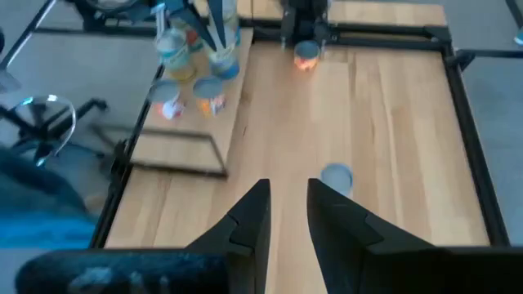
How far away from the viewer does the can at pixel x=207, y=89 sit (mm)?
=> 550 mm
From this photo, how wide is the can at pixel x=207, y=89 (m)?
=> 0.051 m
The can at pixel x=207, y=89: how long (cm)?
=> 8.3 cm
